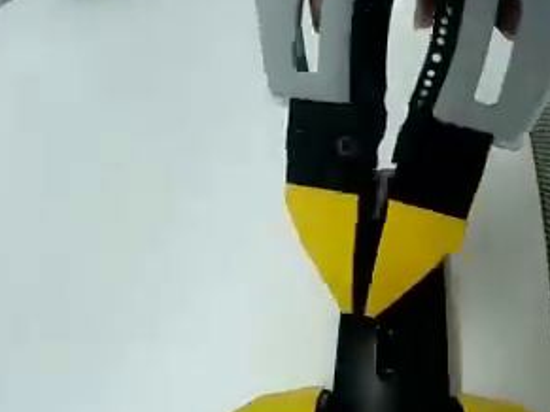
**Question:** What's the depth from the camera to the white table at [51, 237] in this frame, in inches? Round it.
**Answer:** Around 8 in.

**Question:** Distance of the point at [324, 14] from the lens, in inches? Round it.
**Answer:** It's about 3 in away.

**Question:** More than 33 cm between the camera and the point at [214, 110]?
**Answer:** Nope

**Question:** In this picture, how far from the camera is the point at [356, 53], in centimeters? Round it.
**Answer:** That's 9 cm.

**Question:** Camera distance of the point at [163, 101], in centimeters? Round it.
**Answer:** That's 27 cm.

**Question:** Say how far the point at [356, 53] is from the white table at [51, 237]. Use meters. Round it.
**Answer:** My estimate is 0.19 m.

